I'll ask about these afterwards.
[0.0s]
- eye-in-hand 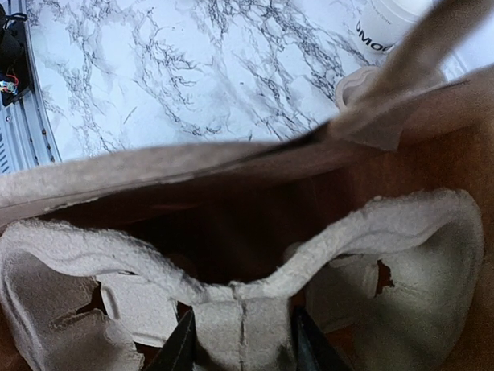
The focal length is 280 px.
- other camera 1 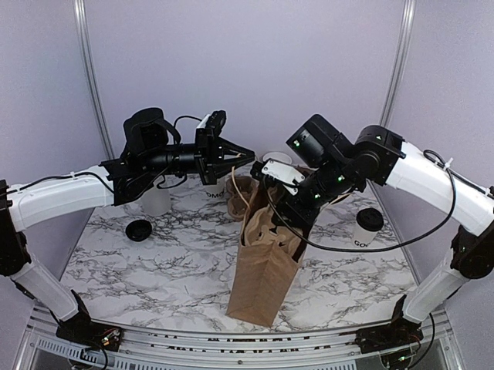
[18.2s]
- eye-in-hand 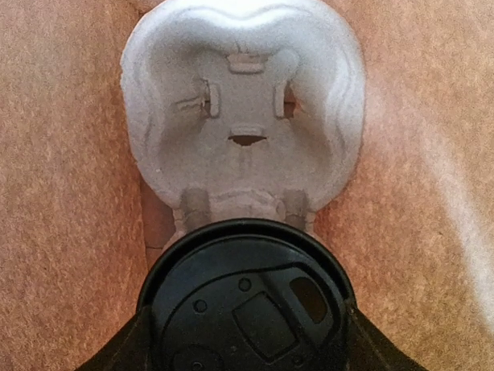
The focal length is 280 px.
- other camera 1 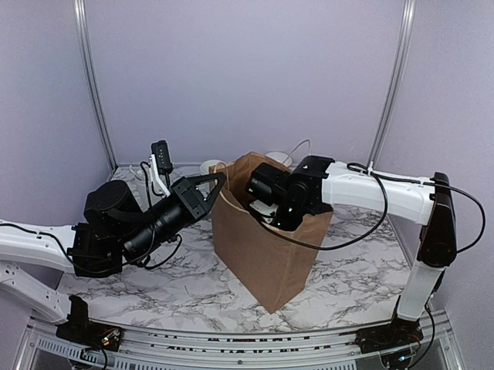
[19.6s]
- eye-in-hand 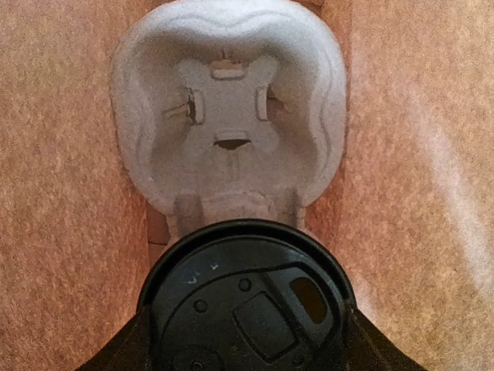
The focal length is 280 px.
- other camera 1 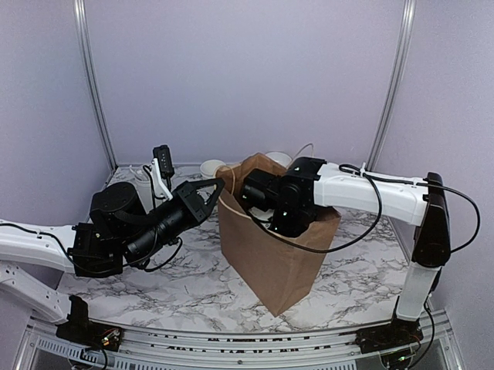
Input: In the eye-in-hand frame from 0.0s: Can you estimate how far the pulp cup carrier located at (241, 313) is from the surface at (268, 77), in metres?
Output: 0.354
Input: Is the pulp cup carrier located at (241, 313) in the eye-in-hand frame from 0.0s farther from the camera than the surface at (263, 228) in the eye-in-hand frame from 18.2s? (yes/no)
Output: no
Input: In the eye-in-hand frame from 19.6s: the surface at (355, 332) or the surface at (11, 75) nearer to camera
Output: surface at (11, 75)
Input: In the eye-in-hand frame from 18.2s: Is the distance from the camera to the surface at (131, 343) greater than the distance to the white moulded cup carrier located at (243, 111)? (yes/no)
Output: no
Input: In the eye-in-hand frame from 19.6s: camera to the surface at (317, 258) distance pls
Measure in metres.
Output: 0.085
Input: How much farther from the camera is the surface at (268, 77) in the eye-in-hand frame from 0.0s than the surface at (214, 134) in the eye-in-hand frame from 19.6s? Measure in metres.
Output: 0.228
